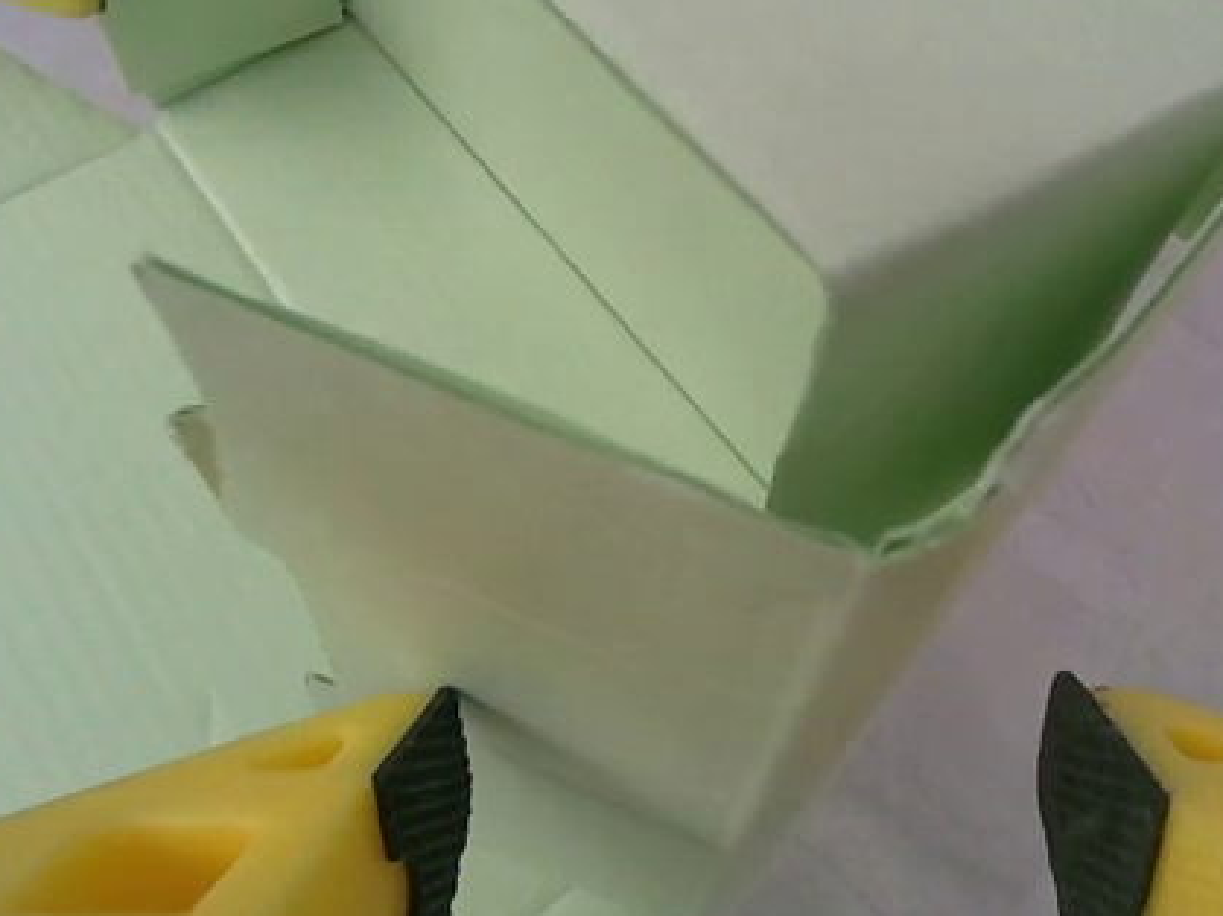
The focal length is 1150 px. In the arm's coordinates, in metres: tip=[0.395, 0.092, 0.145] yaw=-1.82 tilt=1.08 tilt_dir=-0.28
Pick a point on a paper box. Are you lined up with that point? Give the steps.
Paper box: pixel (456, 231)
Going straight down, the gripper lands at: (757, 757)
Offset right in the image ≈ -0.044 m
Offset up in the image ≈ 0.094 m
Image right, in the arm's axes = (cos(yaw), sin(yaw)) = (cos(-1.82), sin(-1.82)) = (-0.247, -0.969)
Image up, in the arm's axes = (-sin(yaw), cos(yaw)) = (0.969, -0.247)
Move = offset right * image right + offset up * image up = -0.044 * (-0.247, -0.969) + 0.094 * (0.969, -0.247) = (0.102, 0.019) m
Goal = tip + move = (0.395, 0.092) + (0.102, 0.019) = (0.497, 0.111) m
Length of the move = sqrt(0.102^2 + 0.019^2) = 0.104 m
Lined up (within 0.02 m)? 0.104 >= 0.02, so no
